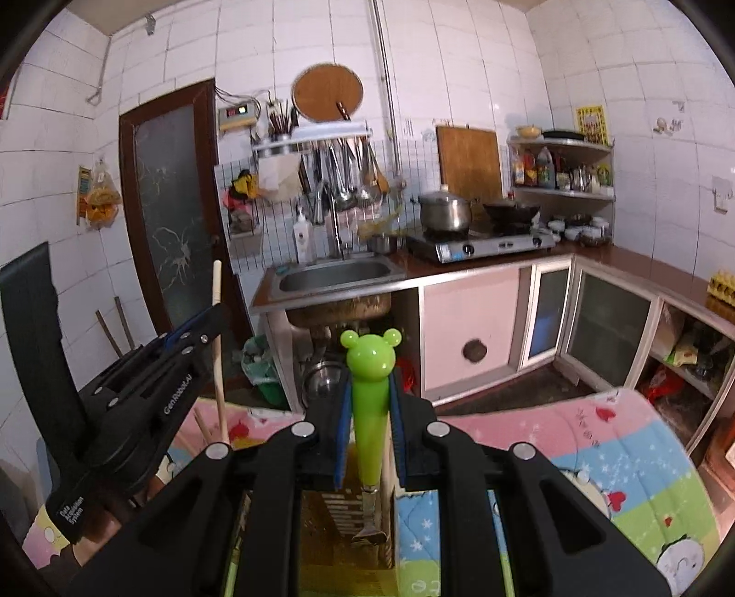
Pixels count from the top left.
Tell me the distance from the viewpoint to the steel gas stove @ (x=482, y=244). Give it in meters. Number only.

1.11

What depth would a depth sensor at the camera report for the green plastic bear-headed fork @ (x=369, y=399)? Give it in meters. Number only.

0.11

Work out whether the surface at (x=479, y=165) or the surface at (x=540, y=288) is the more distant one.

surface at (x=479, y=165)

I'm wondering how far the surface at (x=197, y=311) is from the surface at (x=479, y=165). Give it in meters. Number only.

1.89

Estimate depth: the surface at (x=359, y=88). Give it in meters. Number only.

1.19

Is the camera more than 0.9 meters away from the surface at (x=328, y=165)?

yes

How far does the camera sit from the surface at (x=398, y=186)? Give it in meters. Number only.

1.38

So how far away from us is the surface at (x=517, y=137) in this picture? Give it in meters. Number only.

1.42

